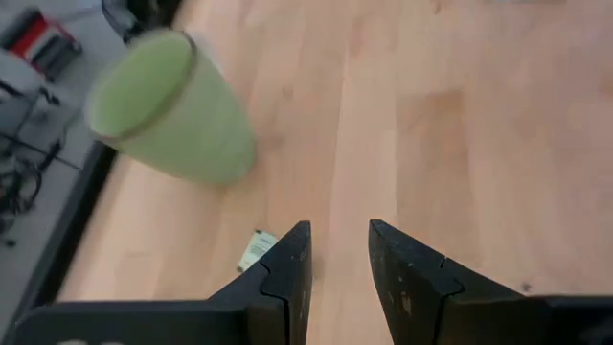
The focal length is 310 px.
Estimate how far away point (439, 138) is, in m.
0.218
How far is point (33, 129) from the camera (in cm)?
226.5
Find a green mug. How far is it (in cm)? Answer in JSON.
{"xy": [167, 115], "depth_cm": 17.4}
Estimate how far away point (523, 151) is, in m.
0.195
